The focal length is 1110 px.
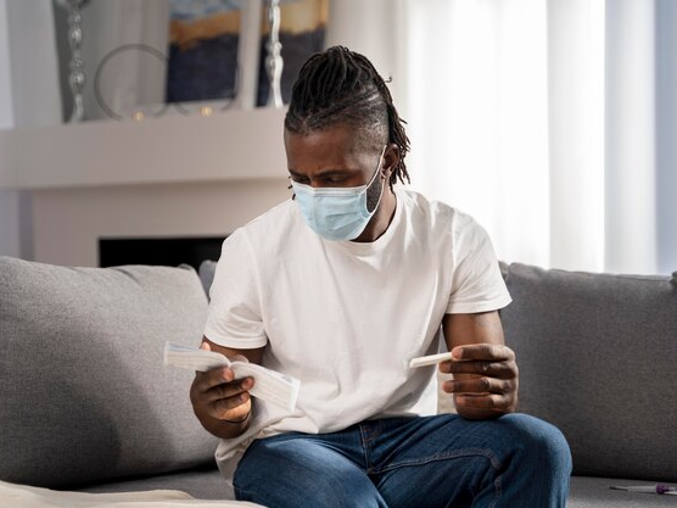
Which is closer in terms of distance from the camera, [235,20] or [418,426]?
[418,426]

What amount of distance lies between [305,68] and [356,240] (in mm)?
287

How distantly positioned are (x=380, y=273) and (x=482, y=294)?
168 mm

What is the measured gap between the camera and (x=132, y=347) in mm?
2041

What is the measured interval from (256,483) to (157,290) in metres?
0.69

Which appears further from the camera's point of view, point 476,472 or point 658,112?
point 658,112

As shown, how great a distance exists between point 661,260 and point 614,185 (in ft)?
0.81

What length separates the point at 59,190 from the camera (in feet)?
14.2

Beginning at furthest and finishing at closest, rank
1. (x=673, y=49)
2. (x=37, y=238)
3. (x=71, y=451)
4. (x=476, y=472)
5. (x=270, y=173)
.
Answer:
(x=37, y=238) > (x=270, y=173) > (x=673, y=49) > (x=71, y=451) > (x=476, y=472)

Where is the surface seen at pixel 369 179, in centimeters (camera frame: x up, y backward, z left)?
(12, -172, -5)

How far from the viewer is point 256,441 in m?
1.71

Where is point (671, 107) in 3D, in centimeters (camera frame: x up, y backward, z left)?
(40, -304, -92)

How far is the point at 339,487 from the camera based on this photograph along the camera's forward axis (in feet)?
5.03

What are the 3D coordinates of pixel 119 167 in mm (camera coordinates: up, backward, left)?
(311, -3993, 786)

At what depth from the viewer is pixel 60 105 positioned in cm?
435

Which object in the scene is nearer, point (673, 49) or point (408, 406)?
point (408, 406)

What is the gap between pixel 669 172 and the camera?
3.04 m

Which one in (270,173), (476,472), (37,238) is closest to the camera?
(476,472)

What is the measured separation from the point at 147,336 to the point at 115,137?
2.03 metres

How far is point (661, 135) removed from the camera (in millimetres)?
3059

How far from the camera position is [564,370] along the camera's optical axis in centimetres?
217

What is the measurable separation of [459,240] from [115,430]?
0.70 metres

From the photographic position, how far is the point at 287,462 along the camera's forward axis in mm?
1603
